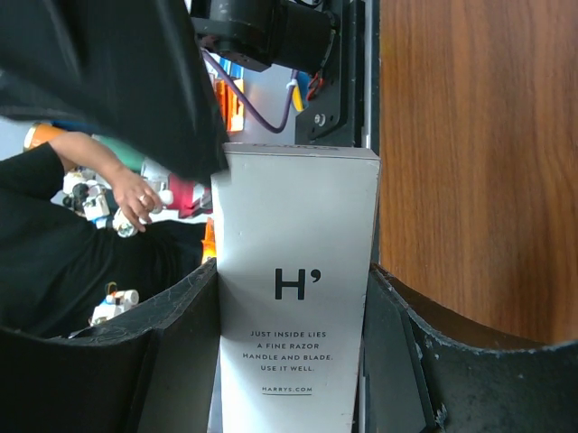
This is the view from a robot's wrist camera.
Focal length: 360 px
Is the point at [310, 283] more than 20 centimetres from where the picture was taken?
No
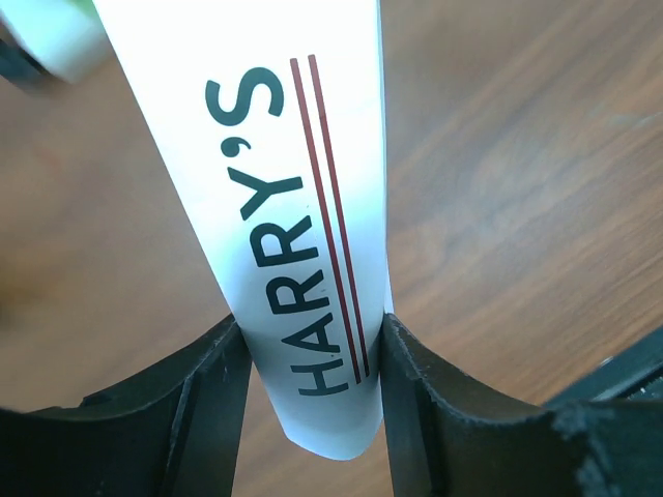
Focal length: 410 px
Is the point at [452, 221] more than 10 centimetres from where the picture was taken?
Yes
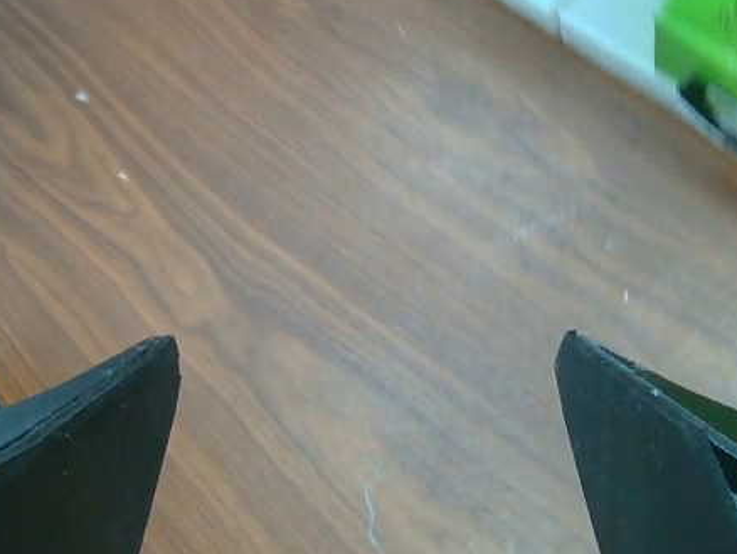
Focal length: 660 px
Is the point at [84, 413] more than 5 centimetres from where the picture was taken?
Yes
